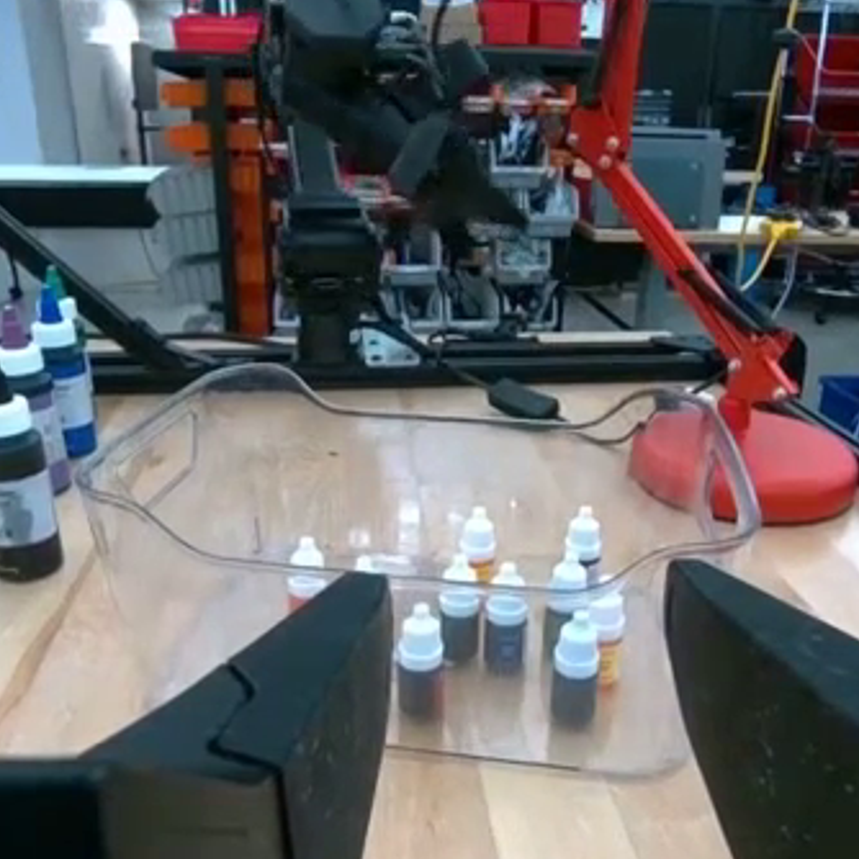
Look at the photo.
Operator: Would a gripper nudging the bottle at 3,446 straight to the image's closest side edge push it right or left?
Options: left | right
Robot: left
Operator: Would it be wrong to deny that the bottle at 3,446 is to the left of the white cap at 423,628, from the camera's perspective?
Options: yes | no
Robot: yes
